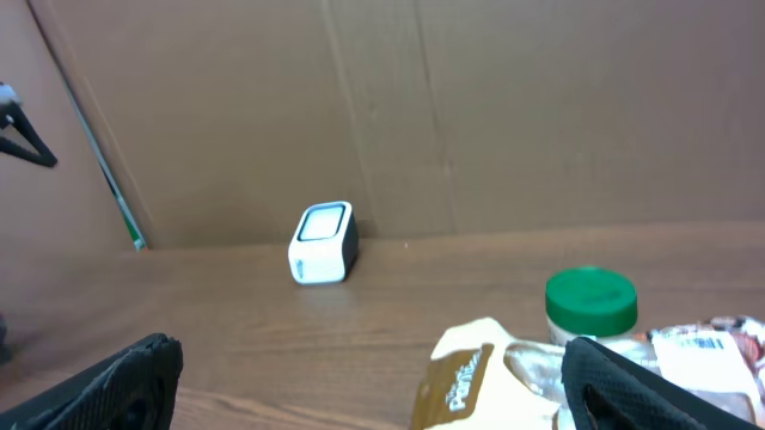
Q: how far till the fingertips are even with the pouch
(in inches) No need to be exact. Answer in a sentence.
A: The forward distance from the fingertips along the gripper's pointing direction to the pouch is 5 in.
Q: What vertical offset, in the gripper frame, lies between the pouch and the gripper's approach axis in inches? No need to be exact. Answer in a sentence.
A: To bring the jaws onto the pouch vertically in the wrist view, the gripper should travel 5 in down.
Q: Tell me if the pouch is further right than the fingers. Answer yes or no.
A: yes
